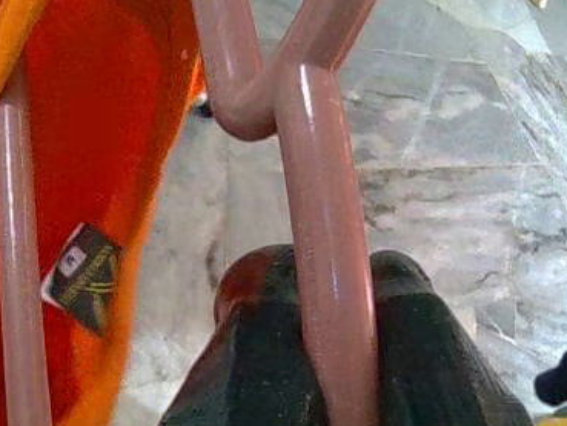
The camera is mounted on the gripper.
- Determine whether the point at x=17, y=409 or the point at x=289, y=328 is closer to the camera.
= point at x=289, y=328
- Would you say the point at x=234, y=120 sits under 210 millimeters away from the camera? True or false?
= True.
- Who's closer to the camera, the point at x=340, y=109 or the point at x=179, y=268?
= point at x=340, y=109
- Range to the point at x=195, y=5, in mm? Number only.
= 95
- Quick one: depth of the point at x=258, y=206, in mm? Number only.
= 1046
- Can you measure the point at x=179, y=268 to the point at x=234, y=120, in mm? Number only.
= 866
